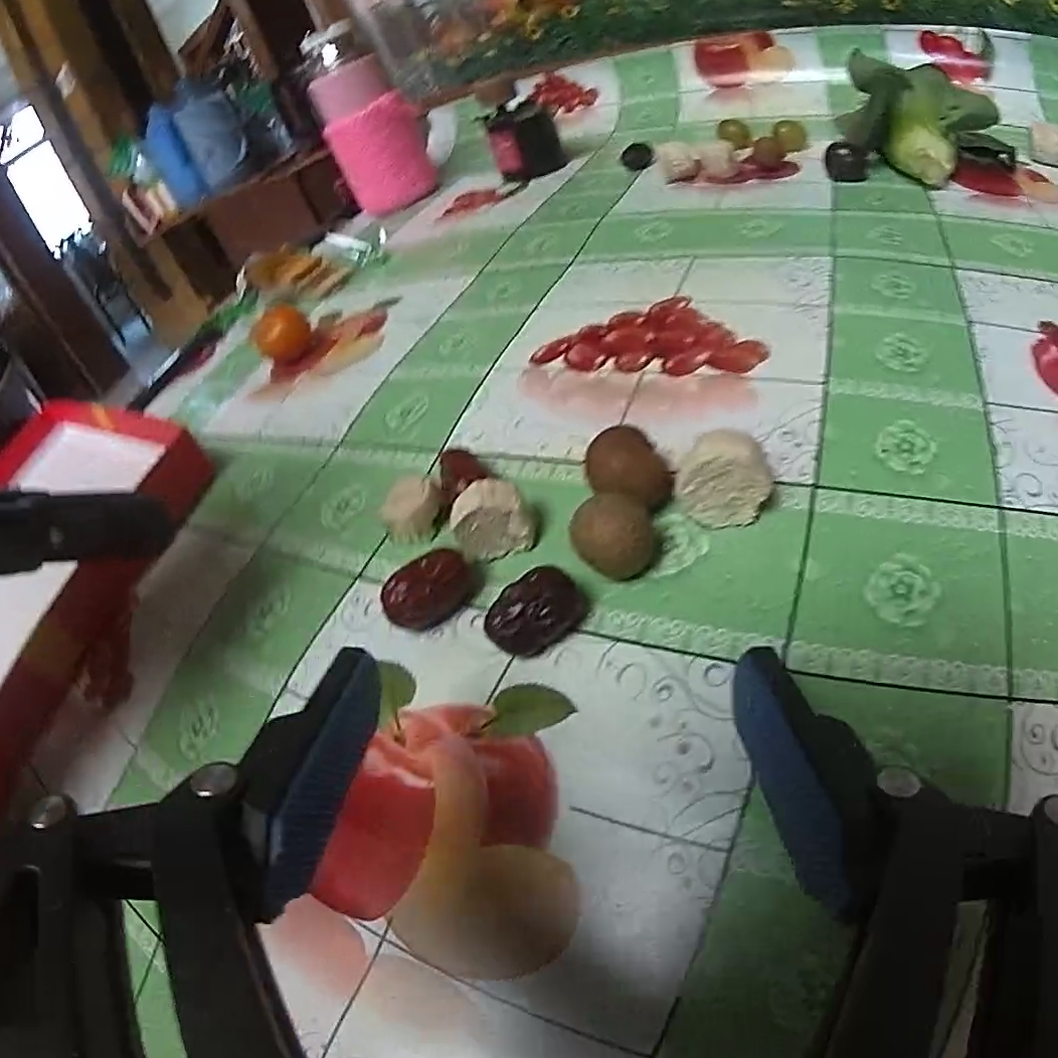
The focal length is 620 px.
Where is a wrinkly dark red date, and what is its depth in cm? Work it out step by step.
Position in the image: (540, 607)
Endpoints: (492, 640), (576, 584)
Apparent span = √((576 - 492)² + (640 - 584)²) = 101 px
Physical span ≈ 2.6 cm
Distance from the camera = focal length × physical span / apparent span = 620 × 2.6 / 101 = 16.0 cm
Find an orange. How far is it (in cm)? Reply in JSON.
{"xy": [284, 335], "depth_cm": 32.0}
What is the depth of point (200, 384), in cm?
37.2
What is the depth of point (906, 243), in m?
0.241
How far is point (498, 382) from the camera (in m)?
0.249
